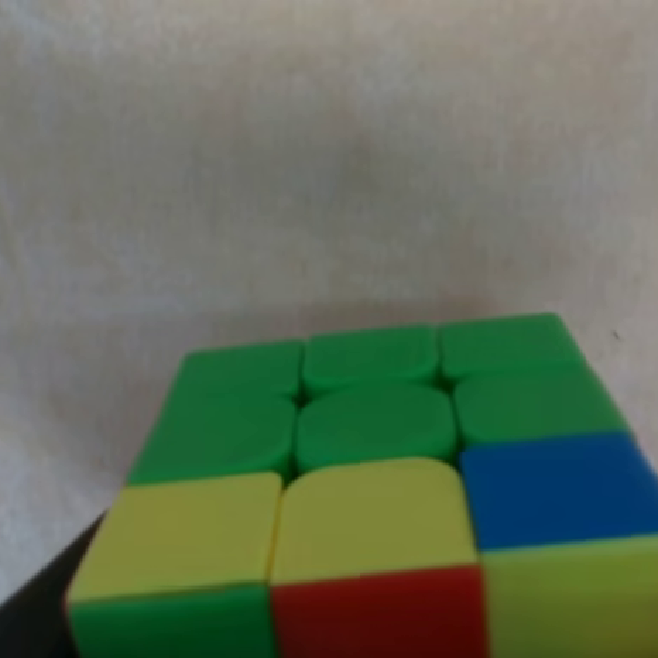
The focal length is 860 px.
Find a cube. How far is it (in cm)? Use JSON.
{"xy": [377, 575], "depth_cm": 7.3}
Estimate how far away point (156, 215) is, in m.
0.149
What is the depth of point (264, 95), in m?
0.140
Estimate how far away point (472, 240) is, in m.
0.143
